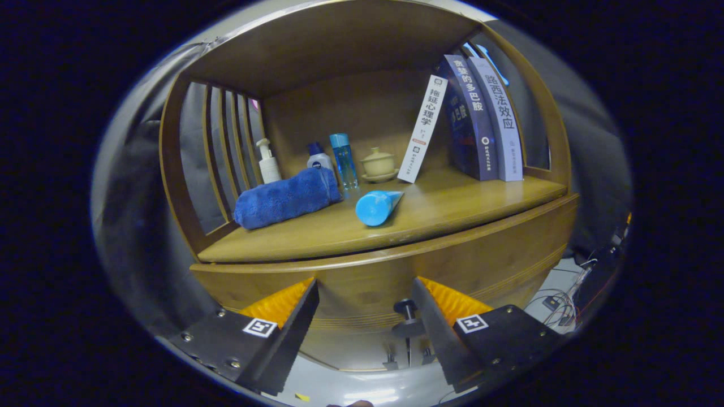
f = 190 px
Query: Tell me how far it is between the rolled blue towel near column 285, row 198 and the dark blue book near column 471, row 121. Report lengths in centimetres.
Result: I get 31.5 centimeters.
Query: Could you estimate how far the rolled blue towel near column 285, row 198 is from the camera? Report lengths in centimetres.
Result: Roughly 24.8 centimeters.
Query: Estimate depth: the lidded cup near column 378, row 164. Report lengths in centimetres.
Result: It's 37.5 centimeters away.
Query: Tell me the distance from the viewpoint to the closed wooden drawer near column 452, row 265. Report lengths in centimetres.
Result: It's roughly 13.8 centimeters from the lens.
